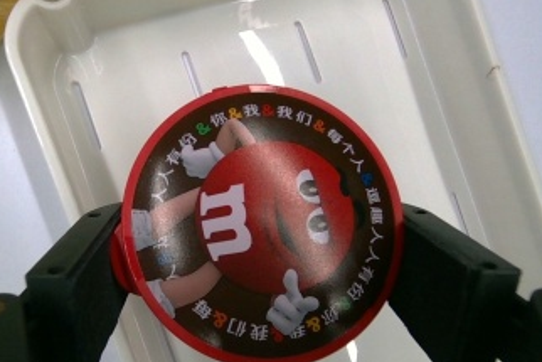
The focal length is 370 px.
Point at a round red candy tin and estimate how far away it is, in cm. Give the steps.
Location: (260, 231)
Edge pixels: (122, 227), (401, 227)
Span in the image = 401 - 122 = 279 px
Physical span ≈ 6.5 cm
Depth = focal length × physical span / span in the image = 370 × 6.5 / 279 = 8.6 cm
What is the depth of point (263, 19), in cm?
19.3
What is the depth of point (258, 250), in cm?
8.2
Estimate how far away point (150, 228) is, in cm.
8.2
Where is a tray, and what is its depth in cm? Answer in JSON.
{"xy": [116, 58], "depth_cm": 18.0}
